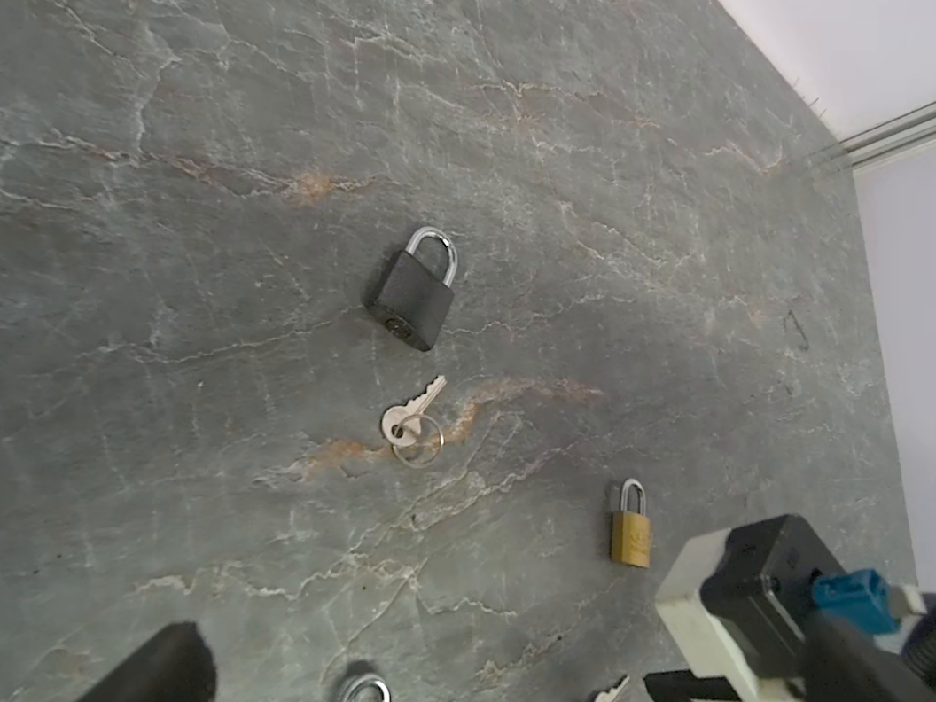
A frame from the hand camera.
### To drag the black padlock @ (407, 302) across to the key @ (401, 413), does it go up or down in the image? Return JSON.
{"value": "down"}

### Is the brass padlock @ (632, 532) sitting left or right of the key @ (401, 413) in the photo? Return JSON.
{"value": "right"}

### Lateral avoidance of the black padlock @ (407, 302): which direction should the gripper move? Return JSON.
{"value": "right"}

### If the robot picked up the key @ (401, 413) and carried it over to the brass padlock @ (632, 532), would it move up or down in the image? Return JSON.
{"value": "down"}

